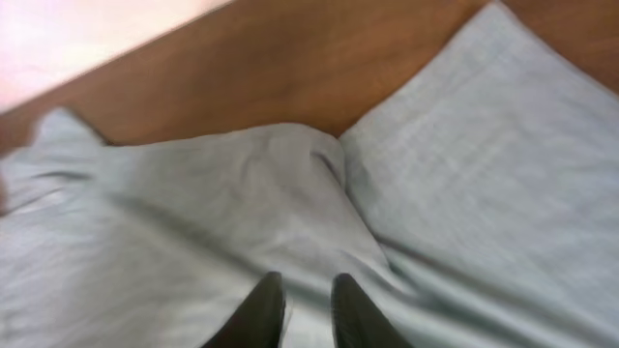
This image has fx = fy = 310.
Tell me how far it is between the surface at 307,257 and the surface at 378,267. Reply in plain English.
I get 4.8 centimetres.

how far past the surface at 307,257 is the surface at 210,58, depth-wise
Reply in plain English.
It's 7.4 centimetres deeper.

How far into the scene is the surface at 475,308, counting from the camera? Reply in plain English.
Depth: 16.6 centimetres.

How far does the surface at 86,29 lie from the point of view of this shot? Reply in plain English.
That's 32.0 centimetres.

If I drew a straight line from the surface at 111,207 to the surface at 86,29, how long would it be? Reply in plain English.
Approximately 18.6 centimetres.

